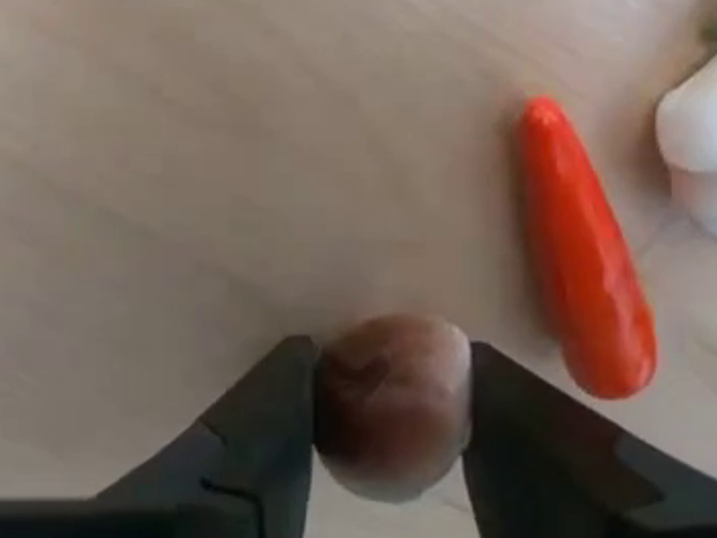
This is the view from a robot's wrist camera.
the red pepper aperture needed - 0.5 in
estimated depth of the red pepper - 4.0 in
